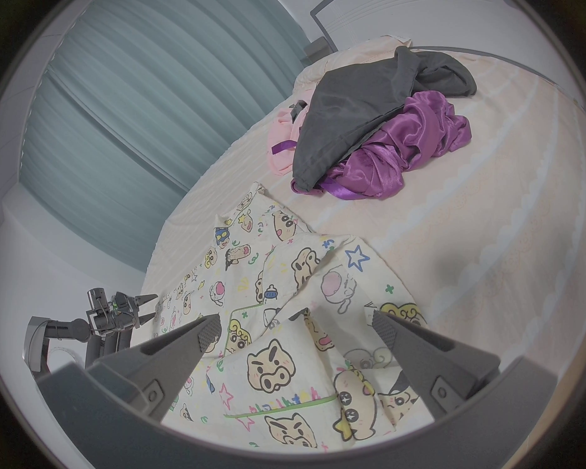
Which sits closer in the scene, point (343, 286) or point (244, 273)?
point (343, 286)

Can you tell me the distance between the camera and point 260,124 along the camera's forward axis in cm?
82.7

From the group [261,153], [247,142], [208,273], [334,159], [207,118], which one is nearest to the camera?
[334,159]

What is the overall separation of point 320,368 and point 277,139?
38.3 cm

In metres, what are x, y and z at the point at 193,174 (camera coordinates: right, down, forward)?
(-0.921, -0.554, 1.300)

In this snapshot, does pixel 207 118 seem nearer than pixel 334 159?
No

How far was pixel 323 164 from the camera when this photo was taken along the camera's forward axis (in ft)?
0.649

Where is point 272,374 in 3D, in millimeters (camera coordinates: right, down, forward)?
(-17, 116, 108)

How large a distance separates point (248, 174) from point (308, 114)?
0.250 m

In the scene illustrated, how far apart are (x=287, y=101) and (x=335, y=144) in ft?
3.068

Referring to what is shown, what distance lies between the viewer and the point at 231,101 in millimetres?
1026

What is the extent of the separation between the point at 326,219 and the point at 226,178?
524 millimetres

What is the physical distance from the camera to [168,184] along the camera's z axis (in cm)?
126.5

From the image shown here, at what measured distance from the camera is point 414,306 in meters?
0.103

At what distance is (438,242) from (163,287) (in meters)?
0.699

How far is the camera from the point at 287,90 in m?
1.099

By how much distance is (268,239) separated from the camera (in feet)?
0.771

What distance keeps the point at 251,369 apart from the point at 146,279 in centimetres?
107.2

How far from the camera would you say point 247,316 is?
18.6 centimetres

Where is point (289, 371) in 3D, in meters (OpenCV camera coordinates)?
(-0.003, 0.107, 0.104)

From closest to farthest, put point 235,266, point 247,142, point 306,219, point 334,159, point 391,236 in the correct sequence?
point 391,236 → point 334,159 → point 306,219 → point 235,266 → point 247,142

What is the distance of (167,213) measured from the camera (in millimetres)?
1430
